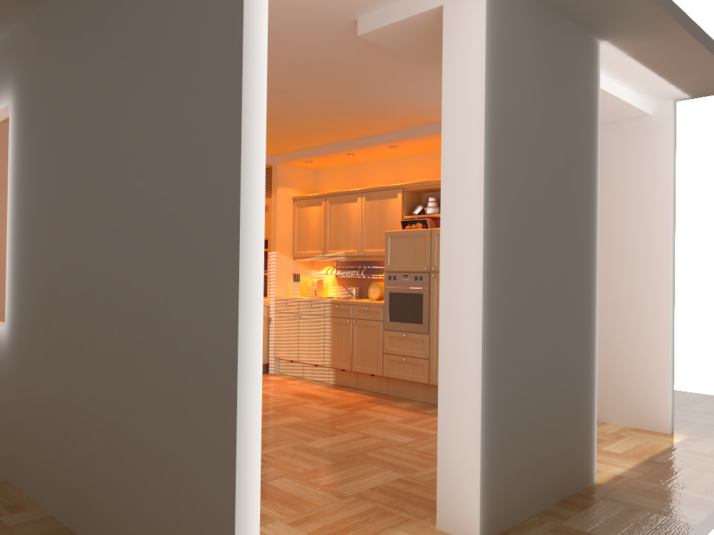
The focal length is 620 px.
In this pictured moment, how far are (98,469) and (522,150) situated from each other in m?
2.53

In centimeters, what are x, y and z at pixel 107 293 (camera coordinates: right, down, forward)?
(-111, 12, 274)

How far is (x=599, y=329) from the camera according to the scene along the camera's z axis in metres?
5.38

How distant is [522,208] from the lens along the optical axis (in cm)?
315

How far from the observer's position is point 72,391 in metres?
2.99

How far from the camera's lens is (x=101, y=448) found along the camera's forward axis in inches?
108

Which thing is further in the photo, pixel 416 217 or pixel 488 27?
pixel 416 217

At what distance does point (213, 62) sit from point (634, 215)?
4.15 m

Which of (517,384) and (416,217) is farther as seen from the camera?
(416,217)

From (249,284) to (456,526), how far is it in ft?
5.63

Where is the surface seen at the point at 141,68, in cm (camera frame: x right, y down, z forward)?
(-88, -82, 254)

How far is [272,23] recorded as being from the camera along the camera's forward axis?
3.59 meters

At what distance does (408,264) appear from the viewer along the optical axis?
615cm

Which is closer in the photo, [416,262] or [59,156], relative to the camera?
[59,156]

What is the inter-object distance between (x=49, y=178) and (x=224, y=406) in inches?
75.1

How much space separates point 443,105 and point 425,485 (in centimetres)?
219

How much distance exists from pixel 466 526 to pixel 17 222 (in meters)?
3.00

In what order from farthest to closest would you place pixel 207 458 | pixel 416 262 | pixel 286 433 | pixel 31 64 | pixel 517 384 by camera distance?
1. pixel 416 262
2. pixel 286 433
3. pixel 31 64
4. pixel 517 384
5. pixel 207 458

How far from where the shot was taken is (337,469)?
394cm

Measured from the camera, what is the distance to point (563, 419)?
11.4 ft

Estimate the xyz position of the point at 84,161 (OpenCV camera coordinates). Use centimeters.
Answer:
(-129, -51, 294)

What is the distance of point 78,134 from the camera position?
3.00 meters

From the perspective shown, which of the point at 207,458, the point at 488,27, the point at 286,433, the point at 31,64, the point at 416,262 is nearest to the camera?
the point at 207,458
